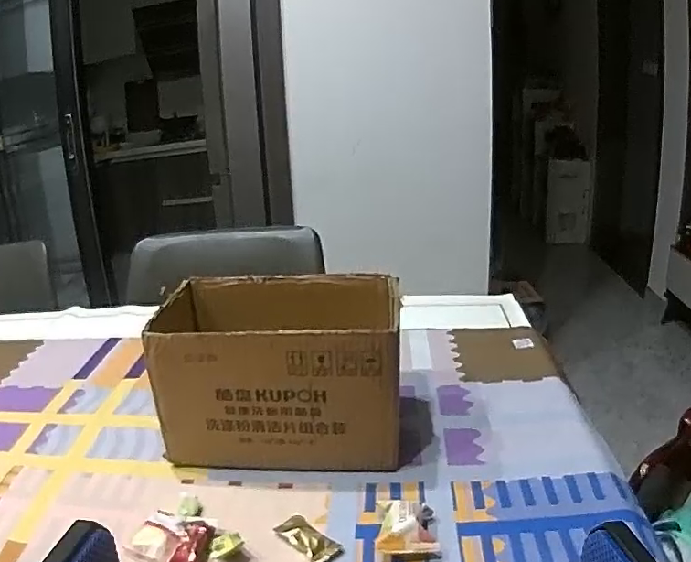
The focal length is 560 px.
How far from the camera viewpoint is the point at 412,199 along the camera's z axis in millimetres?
1671

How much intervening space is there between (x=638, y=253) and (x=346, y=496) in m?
2.94

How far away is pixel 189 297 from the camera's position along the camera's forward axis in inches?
24.21

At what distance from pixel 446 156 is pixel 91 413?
1269 mm

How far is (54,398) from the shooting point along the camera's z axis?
680mm

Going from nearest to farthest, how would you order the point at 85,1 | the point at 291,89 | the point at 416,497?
the point at 416,497 → the point at 291,89 → the point at 85,1

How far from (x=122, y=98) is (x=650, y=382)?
3845 millimetres

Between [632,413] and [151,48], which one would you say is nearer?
[632,413]

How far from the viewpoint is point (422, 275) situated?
1752 millimetres

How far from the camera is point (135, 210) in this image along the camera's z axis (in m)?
3.72

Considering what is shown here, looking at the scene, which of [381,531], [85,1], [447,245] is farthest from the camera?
[85,1]

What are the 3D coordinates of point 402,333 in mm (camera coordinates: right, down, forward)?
(83, 76, 814)

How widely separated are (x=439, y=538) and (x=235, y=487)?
0.658 feet

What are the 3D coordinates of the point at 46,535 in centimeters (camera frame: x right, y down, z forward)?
(-28.5, 23.0, 43.8)

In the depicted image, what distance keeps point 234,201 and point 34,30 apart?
987 mm

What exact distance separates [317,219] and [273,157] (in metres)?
0.23

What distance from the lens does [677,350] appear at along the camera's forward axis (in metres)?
2.23

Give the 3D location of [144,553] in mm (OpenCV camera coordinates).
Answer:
(-171, 224, 414)

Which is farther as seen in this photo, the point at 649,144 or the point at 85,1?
the point at 85,1

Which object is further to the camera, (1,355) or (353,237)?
(353,237)

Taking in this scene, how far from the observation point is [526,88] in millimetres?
3925

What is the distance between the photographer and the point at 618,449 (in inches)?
63.69

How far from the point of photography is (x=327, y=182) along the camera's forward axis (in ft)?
5.47
